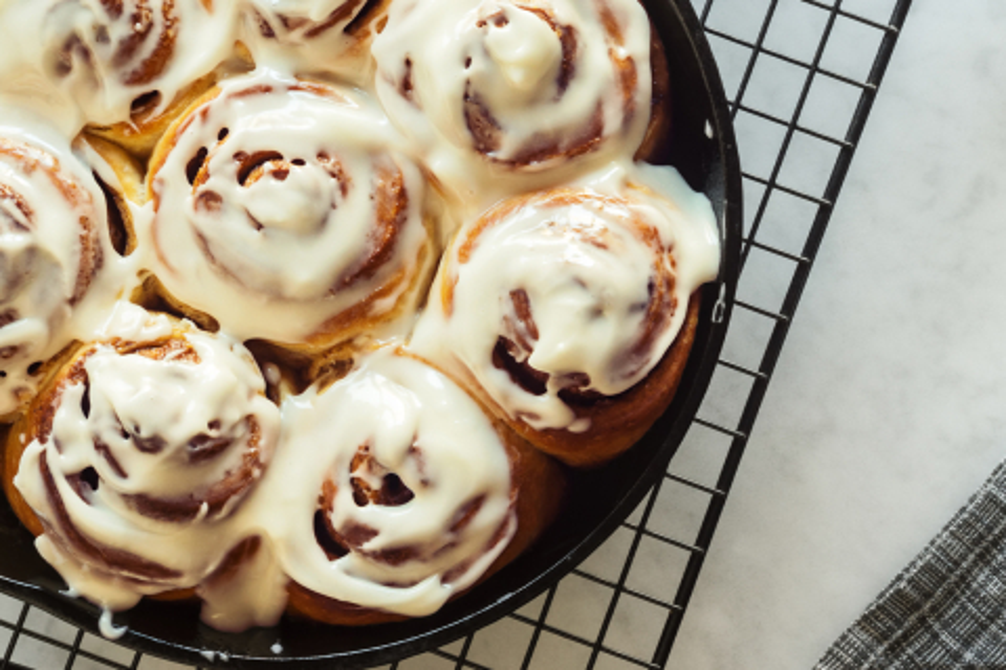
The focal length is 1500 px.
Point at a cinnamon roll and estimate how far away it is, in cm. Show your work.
Location: (573, 315)
Edges: (464, 377), (713, 229)
Size in the image = √((713 - 464)² + (377 - 229)²) = 290 px
Physical size ≈ 8.3 cm
Distance = focal length · physical size / size in the image = 1500 · 8.3 / 290 = 42.9 cm
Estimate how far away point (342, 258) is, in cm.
43.4
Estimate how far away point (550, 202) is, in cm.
43.1
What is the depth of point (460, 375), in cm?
44.3
